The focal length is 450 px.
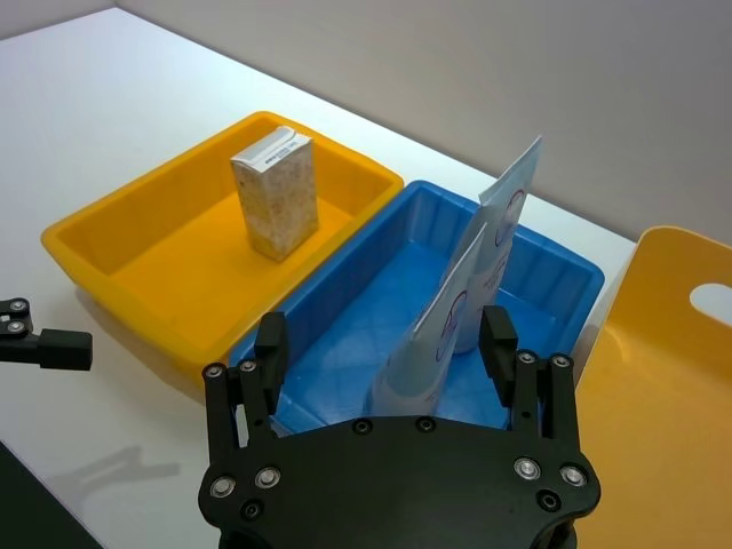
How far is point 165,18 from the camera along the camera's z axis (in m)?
0.683

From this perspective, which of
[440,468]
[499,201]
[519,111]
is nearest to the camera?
[440,468]

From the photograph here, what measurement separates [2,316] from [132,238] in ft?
0.803

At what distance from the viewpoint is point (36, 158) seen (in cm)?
47.7

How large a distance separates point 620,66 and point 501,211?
26.1cm

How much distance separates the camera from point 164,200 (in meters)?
0.396

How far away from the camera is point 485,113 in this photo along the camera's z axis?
49.6 cm

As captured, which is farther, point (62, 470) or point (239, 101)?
point (239, 101)

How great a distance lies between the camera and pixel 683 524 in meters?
0.301

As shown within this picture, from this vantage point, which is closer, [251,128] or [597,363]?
[597,363]

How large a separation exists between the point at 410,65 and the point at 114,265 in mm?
374

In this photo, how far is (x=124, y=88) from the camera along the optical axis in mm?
577

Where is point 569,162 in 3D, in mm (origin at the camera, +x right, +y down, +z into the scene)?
(215, -117, 479)

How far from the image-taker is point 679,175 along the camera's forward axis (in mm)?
427

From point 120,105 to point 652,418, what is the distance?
65.1 cm

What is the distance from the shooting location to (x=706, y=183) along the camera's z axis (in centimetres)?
41.9

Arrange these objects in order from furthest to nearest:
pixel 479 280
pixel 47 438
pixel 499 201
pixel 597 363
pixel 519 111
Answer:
pixel 519 111 > pixel 597 363 > pixel 47 438 > pixel 479 280 > pixel 499 201

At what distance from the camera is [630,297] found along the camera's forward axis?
1.201 ft

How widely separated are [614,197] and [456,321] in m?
0.353

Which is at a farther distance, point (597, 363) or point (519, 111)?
point (519, 111)

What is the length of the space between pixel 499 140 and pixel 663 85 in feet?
0.532

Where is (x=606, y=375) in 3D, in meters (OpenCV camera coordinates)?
(0.193, 0.084, 0.362)

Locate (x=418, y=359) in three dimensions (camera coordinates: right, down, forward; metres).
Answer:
(0.022, 0.038, 0.196)
